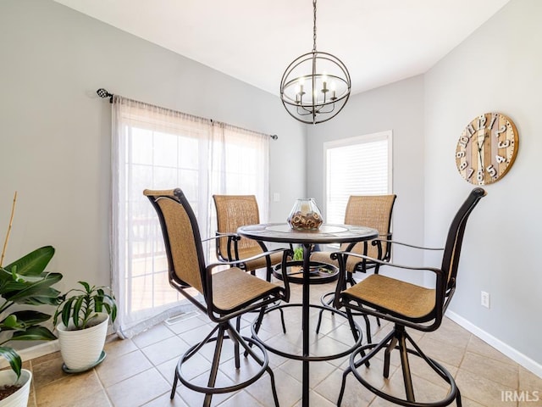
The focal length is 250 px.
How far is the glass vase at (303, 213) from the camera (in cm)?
177.4
